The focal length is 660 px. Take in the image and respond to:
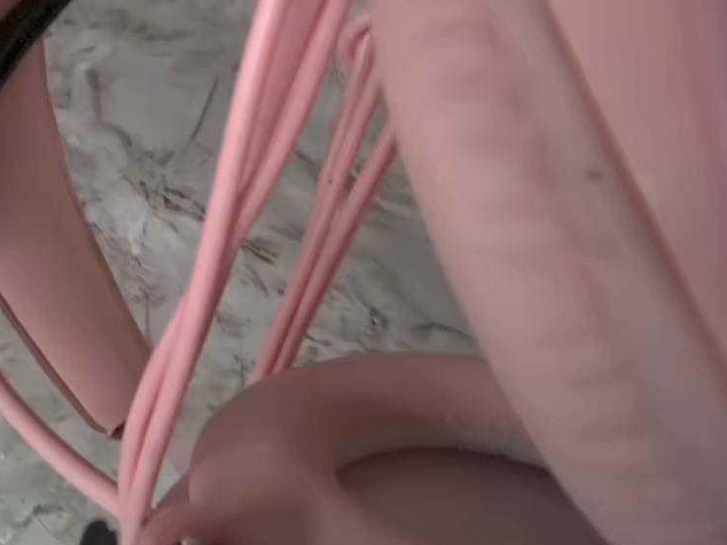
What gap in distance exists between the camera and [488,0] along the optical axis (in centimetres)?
8.1

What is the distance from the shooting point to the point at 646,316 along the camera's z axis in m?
0.084

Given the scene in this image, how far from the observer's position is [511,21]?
8.0 centimetres

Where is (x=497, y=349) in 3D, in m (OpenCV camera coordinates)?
(0.014, 0.008, 0.091)

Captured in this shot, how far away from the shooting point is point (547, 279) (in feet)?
0.279

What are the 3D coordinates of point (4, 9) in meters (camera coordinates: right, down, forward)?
(-0.100, -0.070, 0.164)

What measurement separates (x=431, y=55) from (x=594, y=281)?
0.029 m

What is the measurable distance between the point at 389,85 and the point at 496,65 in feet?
0.041

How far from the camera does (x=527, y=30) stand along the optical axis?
0.080 metres

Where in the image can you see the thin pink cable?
[272,55]

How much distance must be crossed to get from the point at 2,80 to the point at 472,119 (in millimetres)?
139

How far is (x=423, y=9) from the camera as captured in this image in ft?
0.271

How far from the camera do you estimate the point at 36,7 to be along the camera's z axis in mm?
168

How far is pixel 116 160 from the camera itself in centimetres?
38.7
